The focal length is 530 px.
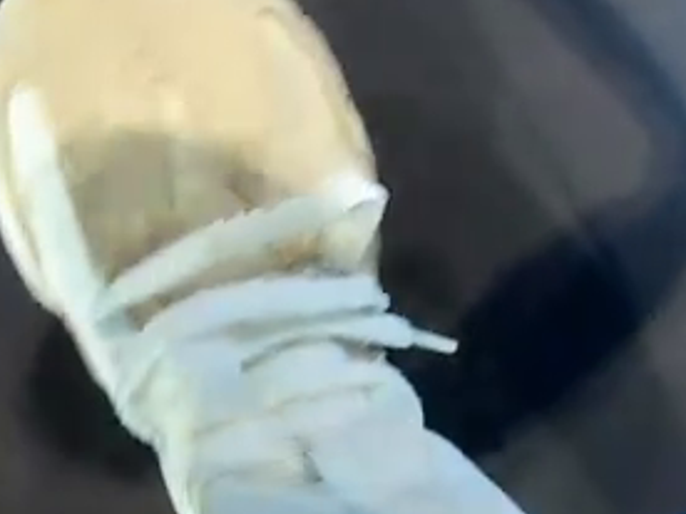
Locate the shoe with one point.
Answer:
(224, 309)

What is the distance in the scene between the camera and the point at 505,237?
1.182 ft

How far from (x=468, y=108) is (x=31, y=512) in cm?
40.9

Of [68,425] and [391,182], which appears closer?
[68,425]

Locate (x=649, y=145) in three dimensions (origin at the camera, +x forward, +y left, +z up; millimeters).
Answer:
(414, -284, 110)

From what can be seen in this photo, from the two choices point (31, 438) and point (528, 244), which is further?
point (528, 244)

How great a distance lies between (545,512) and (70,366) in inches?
13.96

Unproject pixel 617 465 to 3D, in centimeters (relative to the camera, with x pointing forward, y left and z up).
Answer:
(36.8, -23.6, -15.5)

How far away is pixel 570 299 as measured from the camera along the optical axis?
36.9cm

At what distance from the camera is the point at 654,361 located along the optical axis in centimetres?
38.7

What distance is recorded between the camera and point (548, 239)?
1.211 feet

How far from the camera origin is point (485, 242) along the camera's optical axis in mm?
355

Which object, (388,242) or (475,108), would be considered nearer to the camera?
(388,242)

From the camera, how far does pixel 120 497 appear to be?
0.912ft

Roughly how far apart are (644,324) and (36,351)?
1.497 feet

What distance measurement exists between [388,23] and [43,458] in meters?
0.381

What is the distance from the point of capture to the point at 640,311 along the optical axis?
38.7 centimetres

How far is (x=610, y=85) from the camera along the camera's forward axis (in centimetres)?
41.0
